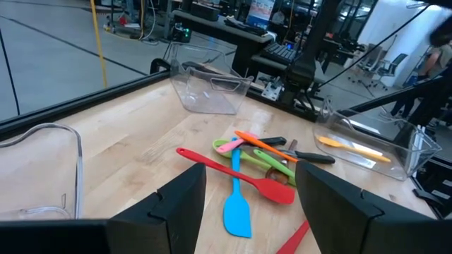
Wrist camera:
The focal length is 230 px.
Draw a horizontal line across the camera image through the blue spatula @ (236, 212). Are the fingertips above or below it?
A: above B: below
A
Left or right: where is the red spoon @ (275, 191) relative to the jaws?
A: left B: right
B
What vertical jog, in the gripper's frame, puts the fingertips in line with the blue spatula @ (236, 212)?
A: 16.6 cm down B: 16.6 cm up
A
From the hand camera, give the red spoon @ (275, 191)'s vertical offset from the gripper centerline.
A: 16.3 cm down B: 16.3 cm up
A
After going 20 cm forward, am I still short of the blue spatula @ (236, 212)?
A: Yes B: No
B
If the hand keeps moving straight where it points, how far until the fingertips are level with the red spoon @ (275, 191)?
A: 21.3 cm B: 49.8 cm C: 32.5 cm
A
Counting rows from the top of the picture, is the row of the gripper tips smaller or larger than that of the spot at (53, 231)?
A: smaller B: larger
A
